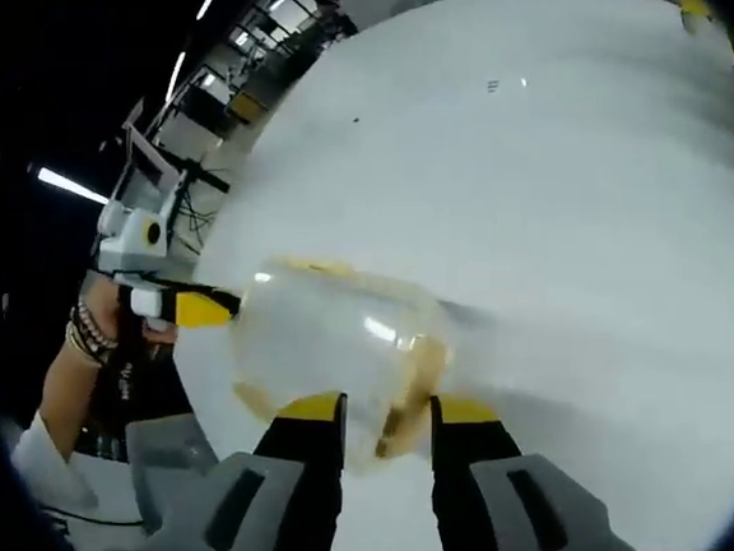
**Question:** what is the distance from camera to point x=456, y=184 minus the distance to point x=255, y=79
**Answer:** -332.9 centimeters

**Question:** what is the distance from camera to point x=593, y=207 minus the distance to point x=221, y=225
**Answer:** -47.7 centimeters

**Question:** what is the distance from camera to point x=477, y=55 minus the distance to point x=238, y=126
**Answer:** -433.0 centimeters

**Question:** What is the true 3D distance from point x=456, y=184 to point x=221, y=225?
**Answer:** 60.5 centimeters

